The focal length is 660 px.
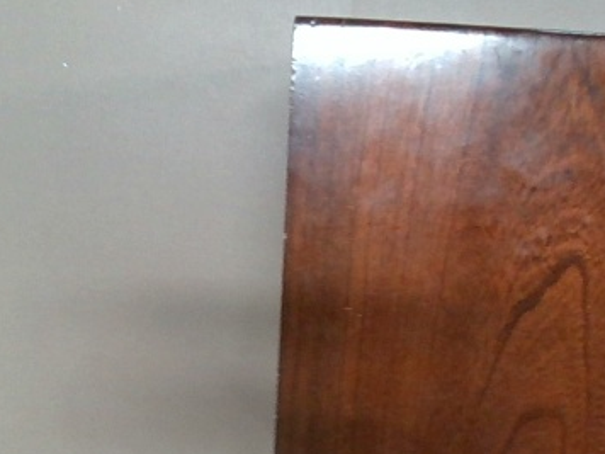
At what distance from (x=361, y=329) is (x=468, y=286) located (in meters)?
0.063

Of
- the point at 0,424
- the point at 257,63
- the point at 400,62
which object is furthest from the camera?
the point at 0,424

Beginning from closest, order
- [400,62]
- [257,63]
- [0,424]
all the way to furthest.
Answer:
[400,62]
[257,63]
[0,424]

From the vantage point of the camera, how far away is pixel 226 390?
0.586 metres

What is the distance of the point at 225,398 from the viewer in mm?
586

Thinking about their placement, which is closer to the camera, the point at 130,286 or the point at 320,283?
the point at 320,283

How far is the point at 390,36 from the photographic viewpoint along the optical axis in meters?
0.345

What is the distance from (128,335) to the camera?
22.91 inches

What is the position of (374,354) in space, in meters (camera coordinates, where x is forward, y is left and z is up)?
(0.365, -0.040, -0.072)

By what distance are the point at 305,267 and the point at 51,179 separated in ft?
1.003

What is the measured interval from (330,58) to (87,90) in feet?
0.941

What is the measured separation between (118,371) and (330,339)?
0.295 metres

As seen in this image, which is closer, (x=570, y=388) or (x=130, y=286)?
(x=570, y=388)

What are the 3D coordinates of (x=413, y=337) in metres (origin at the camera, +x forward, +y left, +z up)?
(0.363, -0.062, -0.062)

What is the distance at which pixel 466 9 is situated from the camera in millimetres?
543

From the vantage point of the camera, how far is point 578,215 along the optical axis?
35.2 cm

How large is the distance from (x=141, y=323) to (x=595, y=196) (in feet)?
1.279

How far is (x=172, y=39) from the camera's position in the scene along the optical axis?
551 millimetres

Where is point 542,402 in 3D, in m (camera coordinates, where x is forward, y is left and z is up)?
(0.365, -0.136, -0.099)

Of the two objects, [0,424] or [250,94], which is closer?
[250,94]

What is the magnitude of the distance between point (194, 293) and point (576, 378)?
32.9 centimetres

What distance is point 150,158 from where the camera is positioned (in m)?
0.564

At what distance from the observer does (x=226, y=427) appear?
1.935 feet
